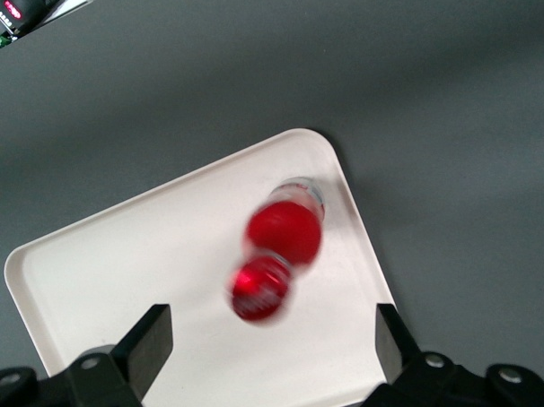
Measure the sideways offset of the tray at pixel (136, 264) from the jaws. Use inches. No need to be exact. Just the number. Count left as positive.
6
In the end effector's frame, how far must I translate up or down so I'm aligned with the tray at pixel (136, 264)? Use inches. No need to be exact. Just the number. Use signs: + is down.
2
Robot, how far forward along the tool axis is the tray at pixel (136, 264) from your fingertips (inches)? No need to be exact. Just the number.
8
